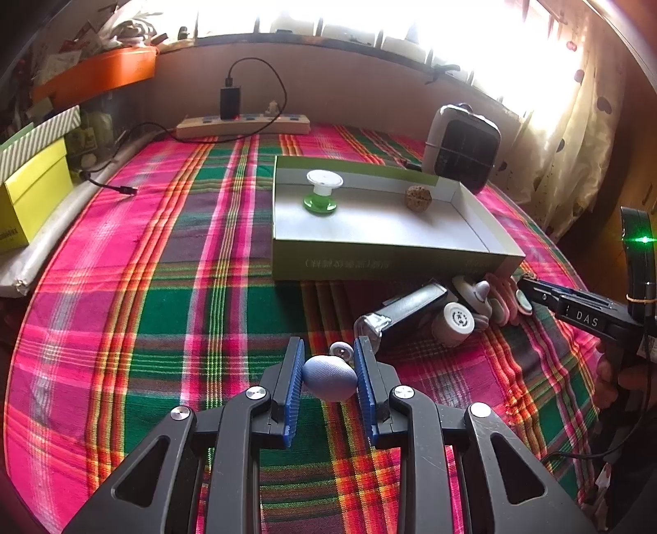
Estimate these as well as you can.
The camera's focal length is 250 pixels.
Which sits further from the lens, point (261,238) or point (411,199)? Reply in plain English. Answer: Of point (411,199) and point (261,238), the more distant from the viewpoint is point (411,199).
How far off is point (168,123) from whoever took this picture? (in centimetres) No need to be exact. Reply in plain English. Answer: The picture puts point (168,123) at a depth of 41 centimetres.
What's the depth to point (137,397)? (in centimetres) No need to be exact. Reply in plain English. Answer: Point (137,397) appears at a camera distance of 10 centimetres.
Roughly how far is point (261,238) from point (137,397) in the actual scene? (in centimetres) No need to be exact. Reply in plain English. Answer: As the crow flies, point (261,238) to point (137,397) is 15 centimetres.
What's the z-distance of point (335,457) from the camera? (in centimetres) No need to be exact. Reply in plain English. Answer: The z-distance from the camera to point (335,457) is 10 centimetres.
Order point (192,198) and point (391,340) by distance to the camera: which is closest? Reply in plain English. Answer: Of point (192,198) and point (391,340), the lower depth value goes to point (391,340).
